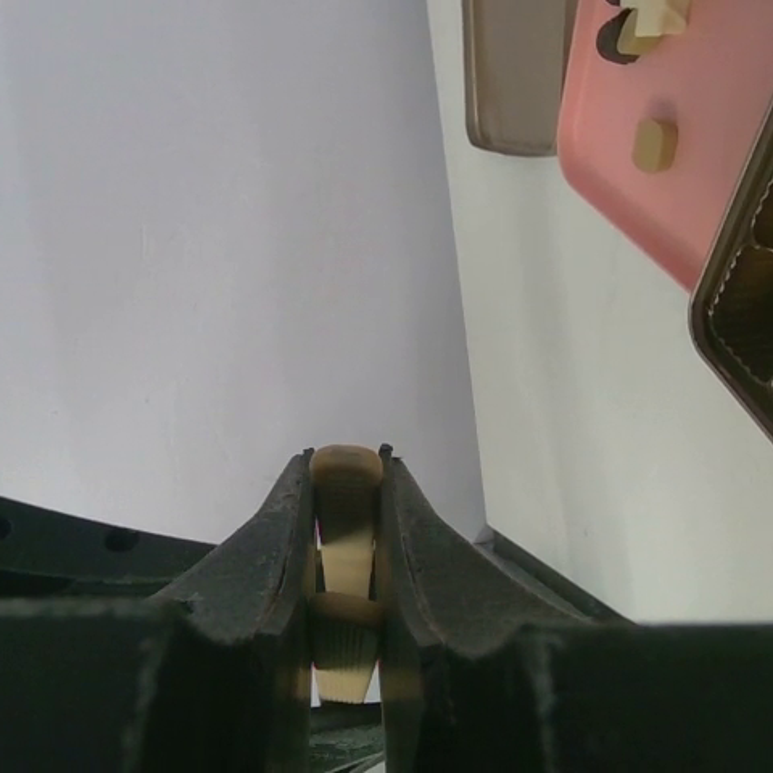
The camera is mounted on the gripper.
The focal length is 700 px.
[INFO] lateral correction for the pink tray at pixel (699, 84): right
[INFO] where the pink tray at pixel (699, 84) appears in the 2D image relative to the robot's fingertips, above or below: above
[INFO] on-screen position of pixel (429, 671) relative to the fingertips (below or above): below
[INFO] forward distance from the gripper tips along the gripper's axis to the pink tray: 25.3cm
